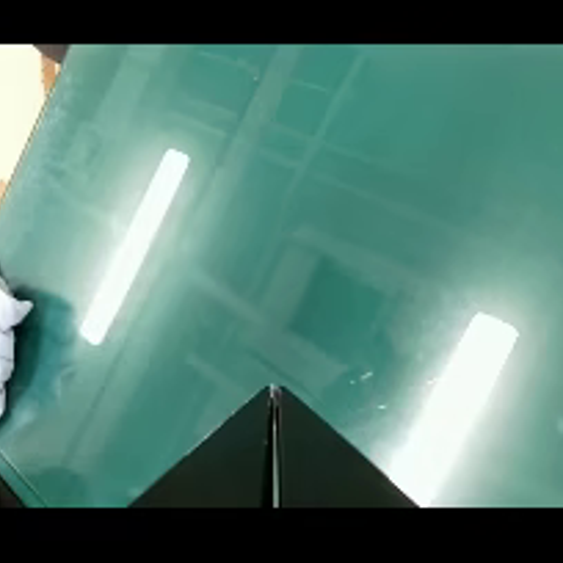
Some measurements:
Question: For my depth test, please say which of the spot at [227, 401] and the spot at [45, 114] is the farther object.
Answer: The spot at [45, 114].

Question: distance camera the spot at [166, 191]
Measure in cm. No need to be exact.
Answer: About 68 centimeters.

Question: Which one's further back, the spot at [233, 451] or the spot at [327, 313]?
Answer: The spot at [327, 313].

Question: In this photo, does the spot at [244, 304] lie less than 38 centimeters from the point the shot was taken from? Return a boolean.
Answer: False

Question: Give me the depth of the spot at [128, 164]. Measure in cm. No need to be exact.
Answer: About 72 centimeters.

